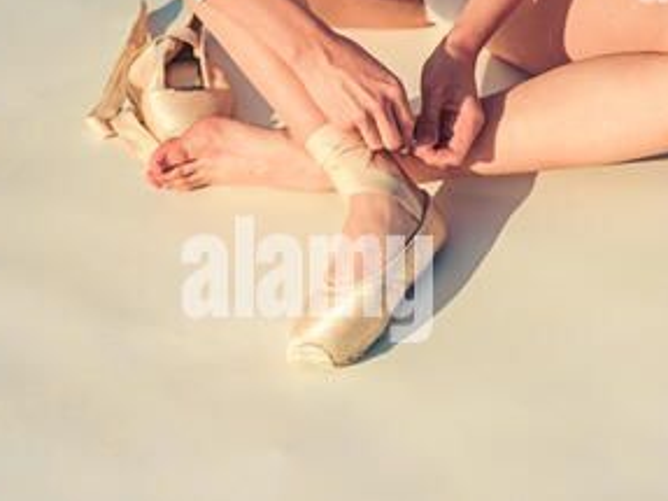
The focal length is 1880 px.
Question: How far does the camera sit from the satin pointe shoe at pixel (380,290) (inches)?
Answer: The camera is 72.0 inches from the satin pointe shoe at pixel (380,290).

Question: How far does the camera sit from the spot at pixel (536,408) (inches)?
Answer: The camera is 69.6 inches from the spot at pixel (536,408).

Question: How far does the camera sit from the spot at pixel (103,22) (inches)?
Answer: The camera is 90.0 inches from the spot at pixel (103,22).

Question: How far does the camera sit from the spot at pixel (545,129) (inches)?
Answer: The camera is 75.5 inches from the spot at pixel (545,129).

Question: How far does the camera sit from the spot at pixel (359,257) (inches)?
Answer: The camera is 72.8 inches from the spot at pixel (359,257).

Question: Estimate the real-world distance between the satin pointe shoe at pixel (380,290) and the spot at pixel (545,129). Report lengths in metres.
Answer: About 0.254 metres apart.

